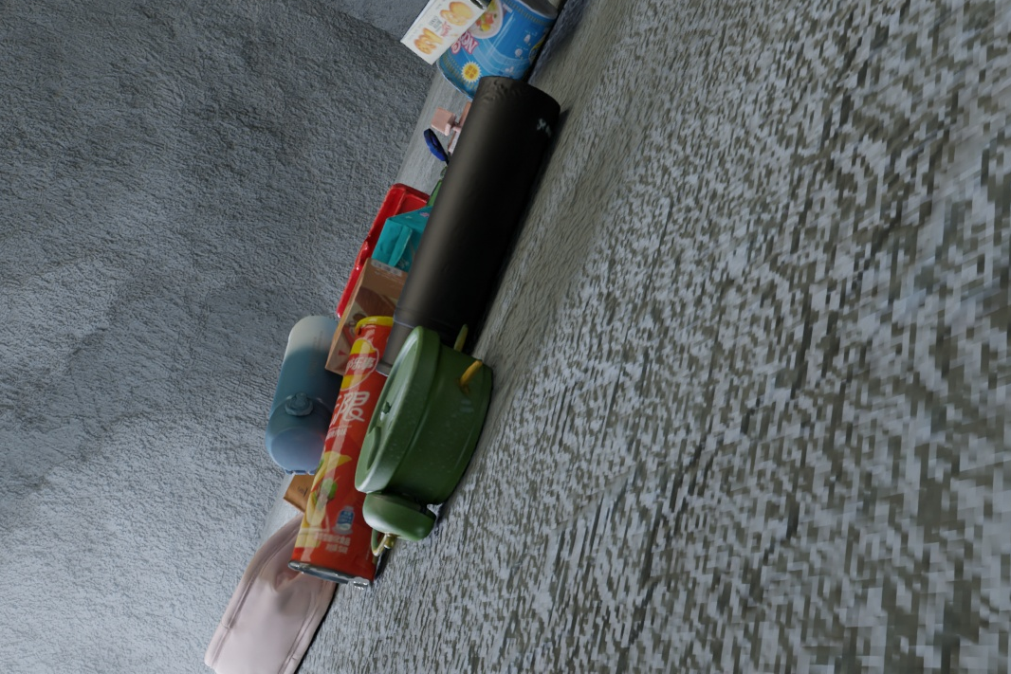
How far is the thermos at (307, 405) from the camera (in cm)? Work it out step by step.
Edge pixels: (325, 316), (285, 472)
Physical span across the view ~ 15.4 cm
Apparent span = sqrt((325 - 285)**2 + (472 - 316)**2) = 161 px
Focal length ~ 870 px
Distance = focal length * physical span / apparent span = 870 * 15.4 / 161 = 83.2 cm
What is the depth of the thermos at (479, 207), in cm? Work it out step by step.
Edge pixels: (500, 76), (387, 373)
Physical span across the view ~ 25.2 cm
Apparent span = sqrt((500 - 387)**2 + (373 - 76)**2) = 318 px
Distance = focal length * physical span / apparent span = 870 * 25.2 / 318 = 68.9 cm
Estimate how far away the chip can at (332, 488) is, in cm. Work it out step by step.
Edge pixels: (392, 317), (321, 578)
Physical span across the view ~ 22.4 cm
Apparent span = sqrt((392 - 321)**2 + (578 - 317)**2) = 270 px
Distance = focal length * physical span / apparent span = 870 * 22.4 / 270 = 72.2 cm
